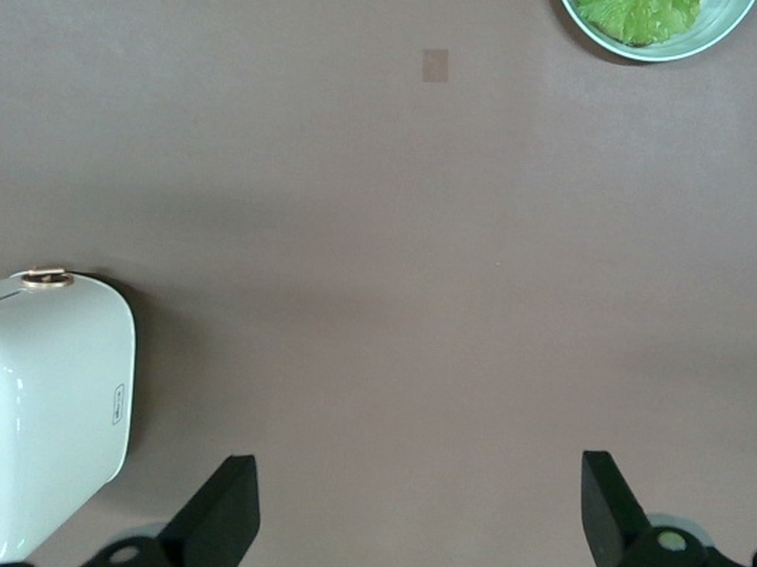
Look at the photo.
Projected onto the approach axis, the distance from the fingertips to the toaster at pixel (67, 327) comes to 11.7 in.
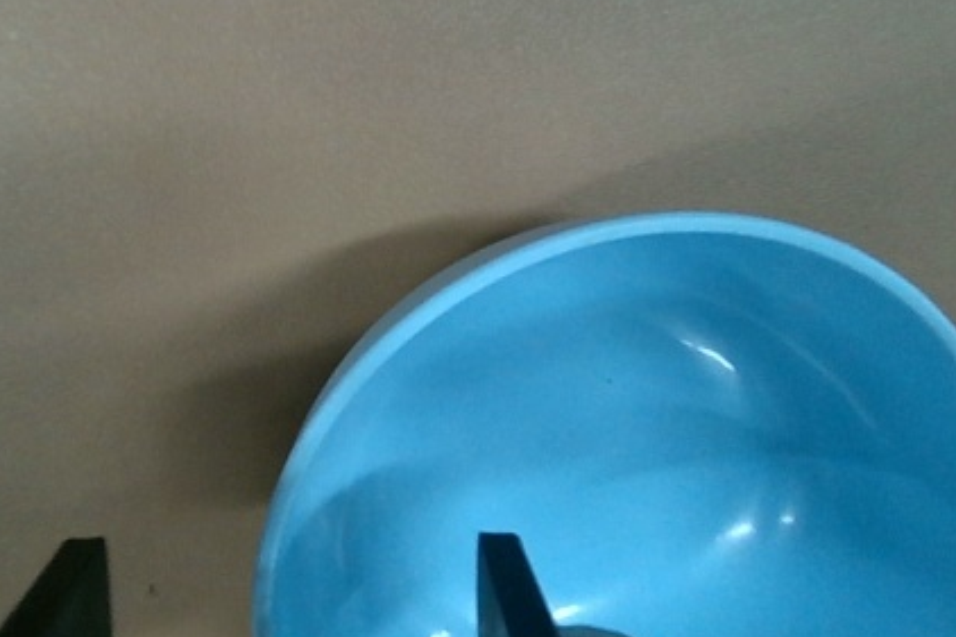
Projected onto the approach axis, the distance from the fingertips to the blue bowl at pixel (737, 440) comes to 1.0 in.
